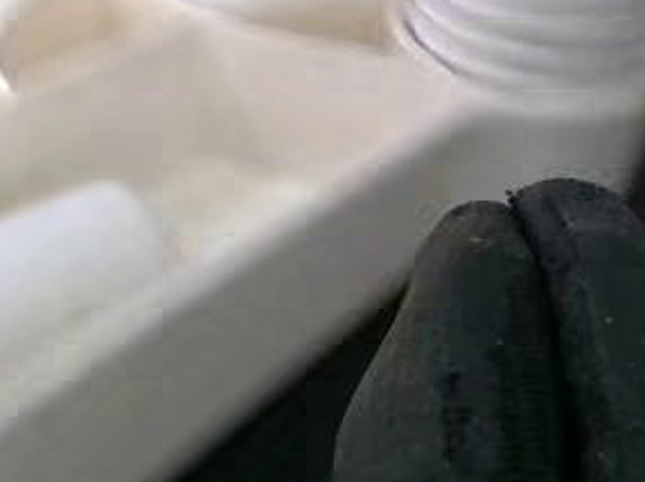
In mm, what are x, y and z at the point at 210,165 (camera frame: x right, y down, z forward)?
(-24, -17, 209)

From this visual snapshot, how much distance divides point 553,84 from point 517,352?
4.70 inches

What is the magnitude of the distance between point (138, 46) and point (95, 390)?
7.9 cm

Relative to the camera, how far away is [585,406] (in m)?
0.06

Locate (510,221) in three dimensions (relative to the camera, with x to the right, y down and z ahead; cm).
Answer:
(1.8, -0.2, 8.5)

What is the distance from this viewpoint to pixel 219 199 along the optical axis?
0.669 ft

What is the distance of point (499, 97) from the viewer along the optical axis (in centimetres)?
17.7

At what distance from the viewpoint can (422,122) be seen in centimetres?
17.5

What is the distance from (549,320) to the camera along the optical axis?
0.235 feet

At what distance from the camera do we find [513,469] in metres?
0.06

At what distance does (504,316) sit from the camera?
71mm

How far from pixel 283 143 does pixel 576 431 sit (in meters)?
0.14

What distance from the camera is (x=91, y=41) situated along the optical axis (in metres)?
0.21

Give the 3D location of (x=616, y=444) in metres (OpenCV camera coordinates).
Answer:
(0.019, 0.013, 0.060)

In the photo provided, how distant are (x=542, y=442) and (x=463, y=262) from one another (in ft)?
0.06

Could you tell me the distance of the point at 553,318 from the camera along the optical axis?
7.2 centimetres

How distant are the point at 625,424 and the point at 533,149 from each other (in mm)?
130

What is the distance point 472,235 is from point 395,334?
1.2 centimetres
